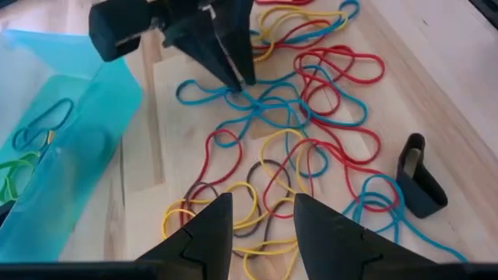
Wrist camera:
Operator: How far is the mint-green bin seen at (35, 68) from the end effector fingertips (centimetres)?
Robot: about 40.6 centimetres
